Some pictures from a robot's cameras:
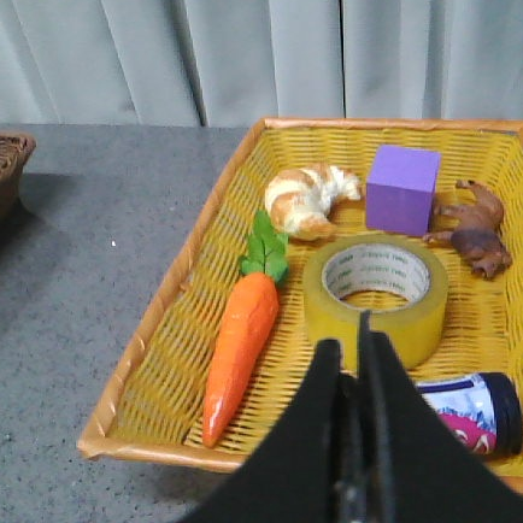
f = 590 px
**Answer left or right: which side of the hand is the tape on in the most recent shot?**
right

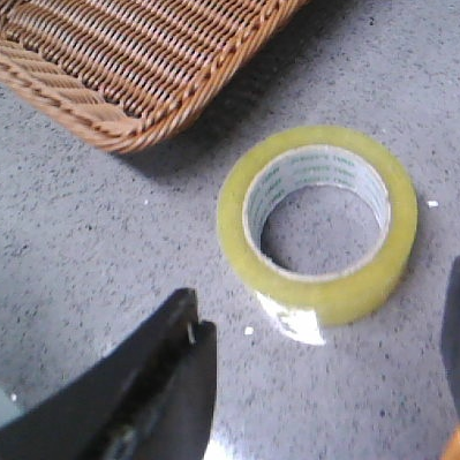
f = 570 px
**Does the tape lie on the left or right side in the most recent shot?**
right

